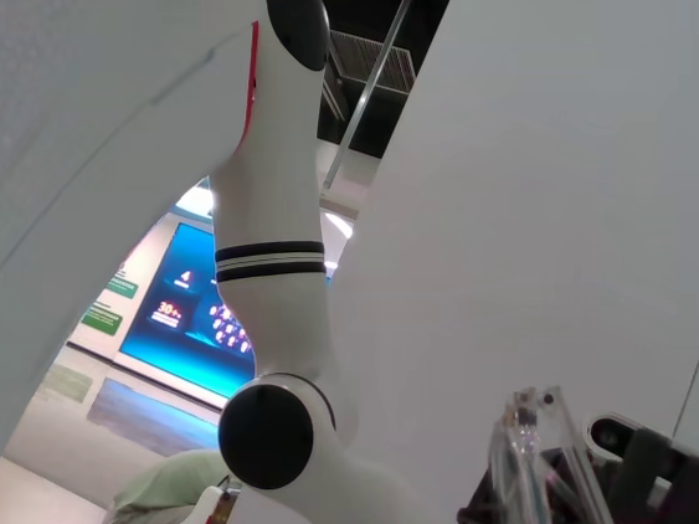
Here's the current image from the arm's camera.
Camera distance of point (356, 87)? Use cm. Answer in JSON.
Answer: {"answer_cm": 361.9}
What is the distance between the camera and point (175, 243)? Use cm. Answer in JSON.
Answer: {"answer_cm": 491.2}
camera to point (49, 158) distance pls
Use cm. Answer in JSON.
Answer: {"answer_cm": 26.1}
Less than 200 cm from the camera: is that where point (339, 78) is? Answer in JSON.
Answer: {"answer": false}
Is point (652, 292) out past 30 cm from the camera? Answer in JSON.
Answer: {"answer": true}
